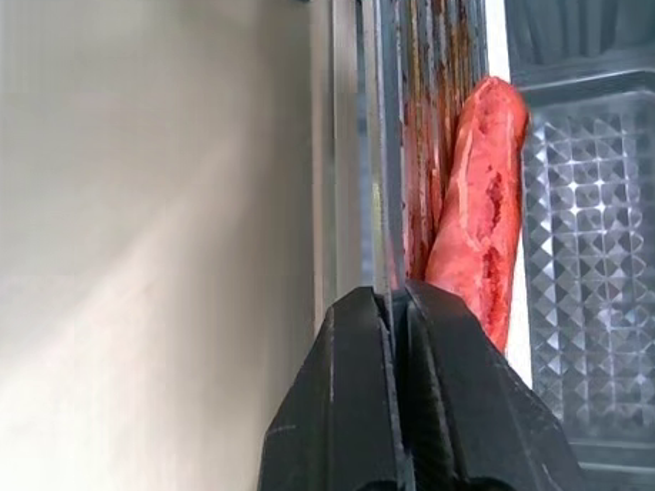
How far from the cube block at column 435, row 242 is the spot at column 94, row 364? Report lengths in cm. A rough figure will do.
Not in view.
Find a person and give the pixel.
Not visible.
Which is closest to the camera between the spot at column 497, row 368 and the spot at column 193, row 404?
spot at column 497, row 368
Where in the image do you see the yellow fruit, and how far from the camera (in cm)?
No yellow fruit in view.
